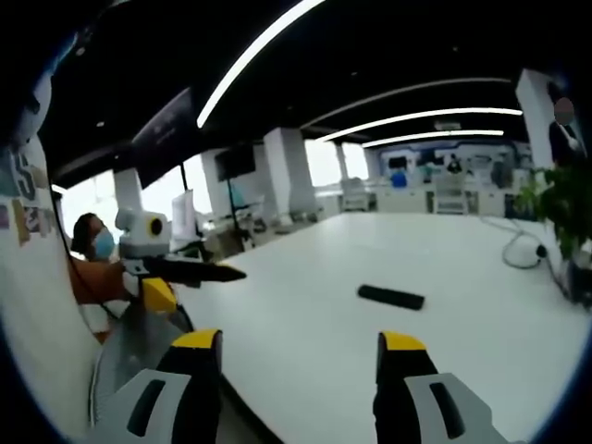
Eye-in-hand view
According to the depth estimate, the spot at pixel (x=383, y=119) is 12.6ft from the camera.
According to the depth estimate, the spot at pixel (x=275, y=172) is 14.3ft from the camera.
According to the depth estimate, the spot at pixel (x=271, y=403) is 0.6ft from the camera.
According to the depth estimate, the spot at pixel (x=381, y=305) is 1.2ft from the camera.
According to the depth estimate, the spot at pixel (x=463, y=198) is 6.1ft from the camera.
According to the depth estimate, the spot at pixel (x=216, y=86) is 5.9ft from the camera.
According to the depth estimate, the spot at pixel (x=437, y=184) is 6.9ft from the camera.
